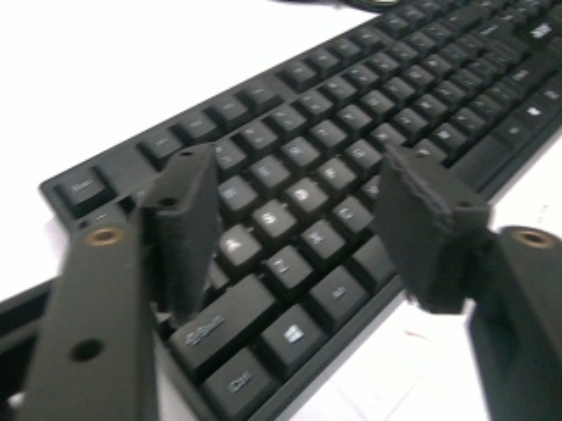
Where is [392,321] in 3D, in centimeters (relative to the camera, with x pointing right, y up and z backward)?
(4.6, -4.6, -15.9)

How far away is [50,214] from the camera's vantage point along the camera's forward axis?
0.165 metres

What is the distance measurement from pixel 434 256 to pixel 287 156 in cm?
10.2

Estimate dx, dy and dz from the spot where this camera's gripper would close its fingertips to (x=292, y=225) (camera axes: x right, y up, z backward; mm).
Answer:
(2, -11, -47)

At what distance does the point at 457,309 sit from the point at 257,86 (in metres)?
0.146

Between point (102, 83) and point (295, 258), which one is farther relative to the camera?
point (102, 83)

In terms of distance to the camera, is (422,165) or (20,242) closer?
(422,165)

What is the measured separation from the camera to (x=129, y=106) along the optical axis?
204 millimetres

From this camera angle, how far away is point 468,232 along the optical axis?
80 mm

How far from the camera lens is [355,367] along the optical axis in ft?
0.484

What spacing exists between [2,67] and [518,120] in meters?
0.289

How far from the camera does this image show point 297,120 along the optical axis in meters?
0.185

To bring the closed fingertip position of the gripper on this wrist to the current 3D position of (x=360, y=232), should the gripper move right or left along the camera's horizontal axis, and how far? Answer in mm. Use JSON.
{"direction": "right", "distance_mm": 31}

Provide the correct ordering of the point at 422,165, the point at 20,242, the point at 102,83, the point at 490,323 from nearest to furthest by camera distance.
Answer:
1. the point at 490,323
2. the point at 422,165
3. the point at 20,242
4. the point at 102,83

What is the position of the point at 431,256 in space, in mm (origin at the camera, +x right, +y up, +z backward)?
(33, -10, -85)

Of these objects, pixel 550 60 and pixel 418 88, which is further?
pixel 550 60

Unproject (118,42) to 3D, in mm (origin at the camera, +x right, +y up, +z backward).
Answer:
(-100, 103, -231)

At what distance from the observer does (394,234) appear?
102 mm

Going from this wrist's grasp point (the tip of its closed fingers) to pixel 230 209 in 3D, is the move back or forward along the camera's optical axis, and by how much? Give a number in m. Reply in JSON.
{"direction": "forward", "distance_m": 0.047}

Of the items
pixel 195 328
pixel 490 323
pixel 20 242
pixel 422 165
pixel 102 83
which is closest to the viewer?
pixel 490 323

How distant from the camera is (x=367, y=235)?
6.43 inches

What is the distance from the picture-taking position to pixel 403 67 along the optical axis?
0.735 ft

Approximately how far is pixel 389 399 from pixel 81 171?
0.151 meters

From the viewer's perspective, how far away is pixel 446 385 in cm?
14.8

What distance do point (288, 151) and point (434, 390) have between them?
4.50 inches

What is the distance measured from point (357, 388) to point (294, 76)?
152mm

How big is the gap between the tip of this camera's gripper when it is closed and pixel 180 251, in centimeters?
3.9
